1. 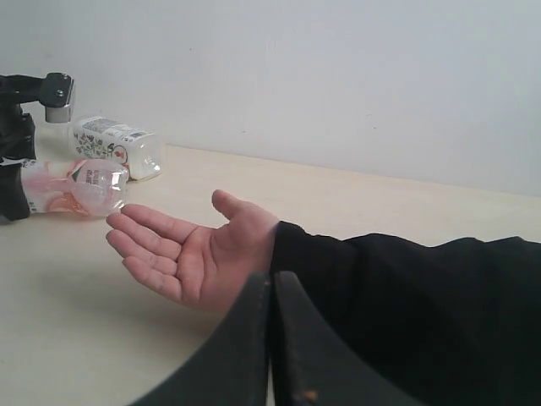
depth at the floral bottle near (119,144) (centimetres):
57.0
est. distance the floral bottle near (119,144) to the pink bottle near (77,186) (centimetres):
13.2
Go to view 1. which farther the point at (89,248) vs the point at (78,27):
point at (78,27)
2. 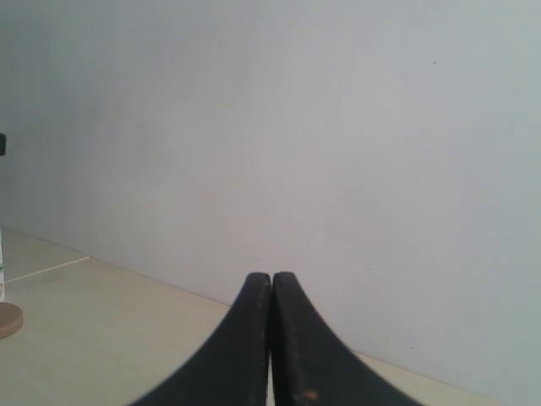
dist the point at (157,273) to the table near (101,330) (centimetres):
25.8
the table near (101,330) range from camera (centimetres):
76.8
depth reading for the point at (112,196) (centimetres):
106.0
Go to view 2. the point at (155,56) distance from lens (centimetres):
90.1
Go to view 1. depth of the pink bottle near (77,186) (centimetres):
45.1
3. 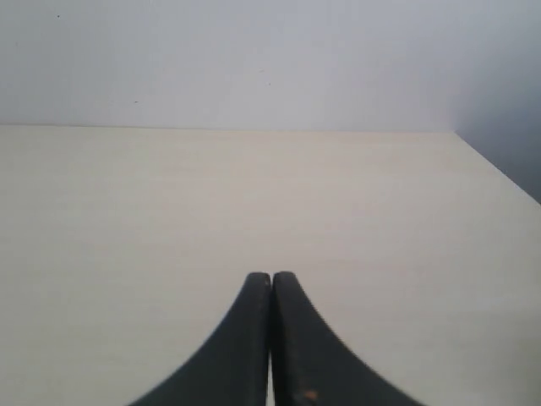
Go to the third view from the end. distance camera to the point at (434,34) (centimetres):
58.5
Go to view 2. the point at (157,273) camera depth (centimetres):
101.9
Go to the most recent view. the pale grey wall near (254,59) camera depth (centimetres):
64.0
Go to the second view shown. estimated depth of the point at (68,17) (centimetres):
101.1
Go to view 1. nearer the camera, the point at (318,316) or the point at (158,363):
point at (318,316)
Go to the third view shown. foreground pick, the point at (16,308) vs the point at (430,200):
point at (16,308)
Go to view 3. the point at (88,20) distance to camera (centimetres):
59.1
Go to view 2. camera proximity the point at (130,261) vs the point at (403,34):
point at (403,34)
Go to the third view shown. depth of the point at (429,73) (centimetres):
67.6
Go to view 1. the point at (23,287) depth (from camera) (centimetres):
39.0
